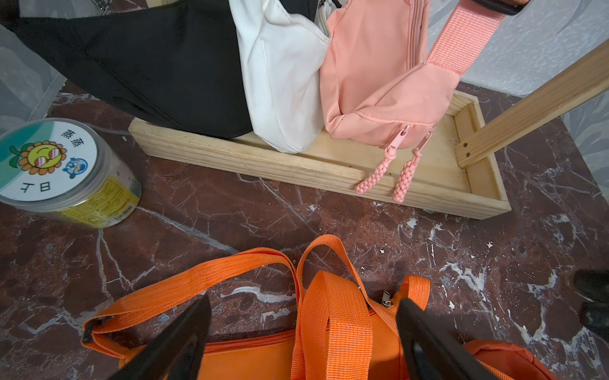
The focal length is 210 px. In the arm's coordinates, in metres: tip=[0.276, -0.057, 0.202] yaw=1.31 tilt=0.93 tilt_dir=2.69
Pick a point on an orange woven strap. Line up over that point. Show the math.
Orange woven strap: pixel (337, 355)
Going straight down, the gripper lands at: (264, 300)
Offset right in the image ~ 0.051 m
Offset up in the image ~ -0.036 m
Image right, in the arm's axes = (cos(yaw), sin(yaw)) = (cos(1.31), sin(1.31)) = (0.258, 0.966)
Image up, in the arm's axes = (-sin(yaw), cos(yaw)) = (-0.966, 0.258)
Move = offset right * image right + offset up * image up = 0.051 * (0.258, 0.966) + (-0.036) * (-0.966, 0.258) = (0.048, 0.040) m
Target = tip + move = (0.276, -0.057) + (0.048, 0.040) = (0.324, -0.017) m
Length of the move = sqrt(0.048**2 + 0.040**2) = 0.062 m
Lined up before moving (within 0.02 m)? 0.062 >= 0.02, so no
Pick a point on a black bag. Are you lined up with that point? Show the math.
Black bag: pixel (155, 60)
Going straight down, the gripper lands at: (264, 300)
Offset right in the image ~ -0.140 m
Offset up in the image ~ 0.217 m
Image right, in the arm's axes = (cos(yaw), sin(yaw)) = (cos(1.31), sin(1.31)) = (0.258, 0.966)
Image up, in the arm's axes = (-sin(yaw), cos(yaw)) = (-0.966, 0.258)
Move = offset right * image right + offset up * image up = -0.140 * (0.258, 0.966) + 0.217 * (-0.966, 0.258) = (-0.246, -0.079) m
Target = tip + move = (0.276, -0.057) + (-0.246, -0.079) = (0.030, -0.136) m
Length of the move = sqrt((-0.246)**2 + (-0.079)**2) = 0.258 m
Lined up (within 0.02 m)? 0.258 >= 0.02, so no
